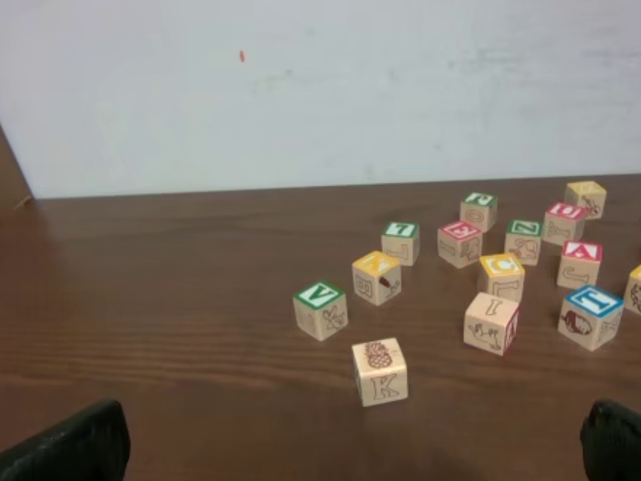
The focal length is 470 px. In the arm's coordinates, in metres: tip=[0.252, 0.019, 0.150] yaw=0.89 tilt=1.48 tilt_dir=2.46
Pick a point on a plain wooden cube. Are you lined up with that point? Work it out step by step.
Plain wooden cube: at (381, 372)
Where the gripper would land if lowered straight down: below the image
Error right in the image ~ 0.011 m
Error up in the image ~ 0.149 m
Image right, in the arm's axes = (cos(yaw), sin(yaw)) = (cos(0.89), sin(0.89)) = (0.629, 0.777)
Image up, in the arm's axes = (-sin(yaw), cos(yaw)) = (-0.777, 0.629)
Move = error right * image right + error up * image up = 0.011 * (0.629, 0.777) + 0.149 * (-0.777, 0.629) = (-0.109, 0.102) m
Goal = tip + move = (0.252, 0.019) + (-0.109, 0.102) = (0.143, 0.121) m
Length of the move = sqrt((-0.109)**2 + 0.102**2) = 0.149 m
Lined up (within 0.02 m)? 0.149 >= 0.02, so no
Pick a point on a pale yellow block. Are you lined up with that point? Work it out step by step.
Pale yellow block: at (500, 281)
Where the gripper would land if lowered straight down: below the image
Error right in the image ~ 0.109 m
Error up in the image ~ 0.242 m
Image right, in the arm's axes = (cos(yaw), sin(yaw)) = (cos(0.89), sin(0.89)) = (0.629, 0.777)
Image up, in the arm's axes = (-sin(yaw), cos(yaw)) = (-0.777, 0.629)
Move = error right * image right + error up * image up = 0.109 * (0.629, 0.777) + 0.242 * (-0.777, 0.629) = (-0.119, 0.237) m
Goal = tip + move = (0.252, 0.019) + (-0.119, 0.237) = (0.133, 0.256) m
Length of the move = sqrt((-0.119)**2 + 0.237**2) = 0.265 m
Lined up (within 0.02 m)? 0.265 >= 0.02, so no
